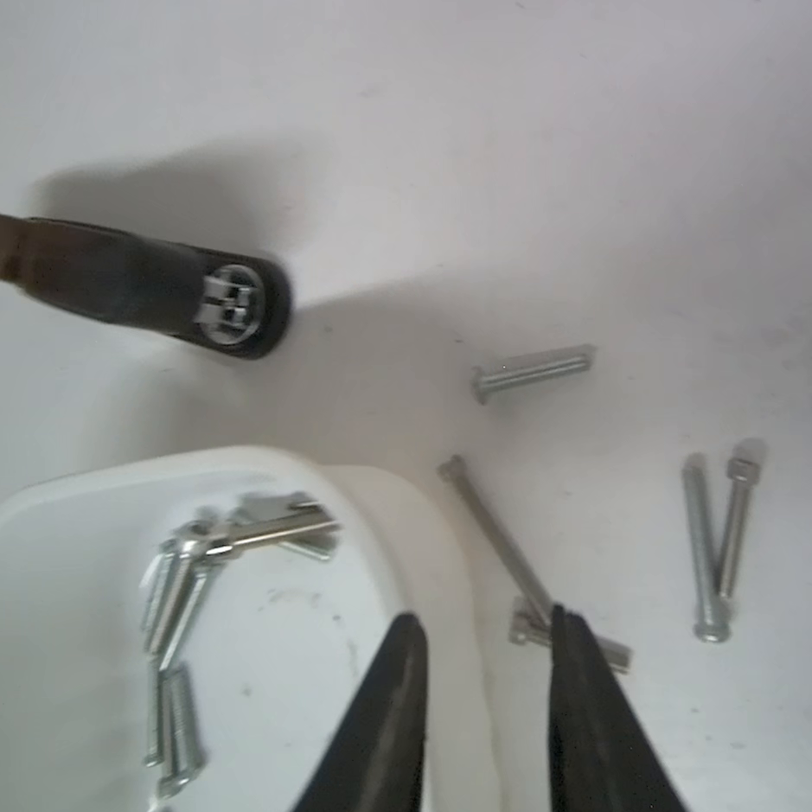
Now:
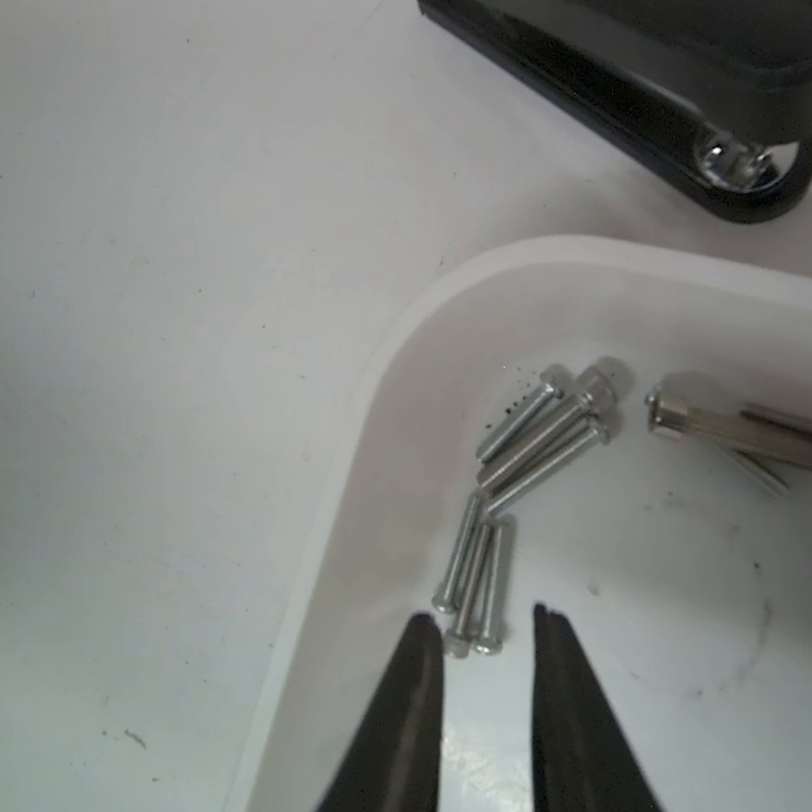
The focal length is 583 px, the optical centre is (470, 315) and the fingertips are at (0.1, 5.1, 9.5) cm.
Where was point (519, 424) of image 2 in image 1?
[161, 590]
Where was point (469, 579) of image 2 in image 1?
[167, 728]
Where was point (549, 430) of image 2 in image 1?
[177, 586]
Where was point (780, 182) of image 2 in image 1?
[255, 326]
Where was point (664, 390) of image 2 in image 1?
[237, 514]
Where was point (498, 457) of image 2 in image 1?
[158, 622]
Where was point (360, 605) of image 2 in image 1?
[68, 795]
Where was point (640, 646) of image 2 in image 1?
[286, 719]
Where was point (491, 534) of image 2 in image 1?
[165, 686]
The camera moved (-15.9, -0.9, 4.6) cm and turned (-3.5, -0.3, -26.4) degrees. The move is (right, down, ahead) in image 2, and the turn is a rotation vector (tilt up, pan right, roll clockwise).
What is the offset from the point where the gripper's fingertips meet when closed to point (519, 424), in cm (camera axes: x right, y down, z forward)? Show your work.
Same point in image 1: (161, 590)
Lens distortion: small
Without the rotation = (161, 590) rotated by (3.5, 0.3, 26.4) degrees = (90, 388)
Shift in x = 90 − 519 = -429 px
Pixels from centre = 90 − 470 = -380 px
Depth = (focal length × move right − pixels from centre × move ahead) ÷ shift = (583 × (-15.9) − (-380) × 4.6) ÷ (-429) = (-9269.7 − (-1748)) ÷ (-429) = -7521.7 ÷ (-429) = 17.5 cm
Right of the camera ≈ 1.5 cm
Down from the camera ≈ 3.0 cm
Offset = (right, down, depth) − fingertips = (1.5, 3.0, 17.5) − (0.1, 5.1, 9.5) = (1.4, -2.1, 8.0) cm
If I closed now, would that point be between the fingertips? no
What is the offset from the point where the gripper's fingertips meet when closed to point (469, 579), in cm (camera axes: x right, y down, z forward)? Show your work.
Same point in image 1: (167, 728)
Lens distortion: small
Without the rotation = (167, 728) rotated by (3.5, 0.3, 26.4) degrees = (42, 509)
Shift in x = 42 − 469 = -427 px
Pixels from centre = 42 − 470 = -428 px
Depth = (focal length × move right − pixels from centre × move ahead) ÷ shift = (583 × (-15.9) − (-428) × 4.6) ÷ (-427) = (-9269.7 − (-1968.8)) ÷ (-427) = -7300.9 ÷ (-427) = 17.1 cm
Right of the camera ≈ 0.0 cm
Down from the camera ≈ 7.2 cm
Offset = (right, down, depth) − fingertips = (0.0, 7.2, 17.1) − (0.1, 5.1, 9.5) = (-0.1, 2.1, 7.6) cm
If I closed now, would that point be between the fingertips? no
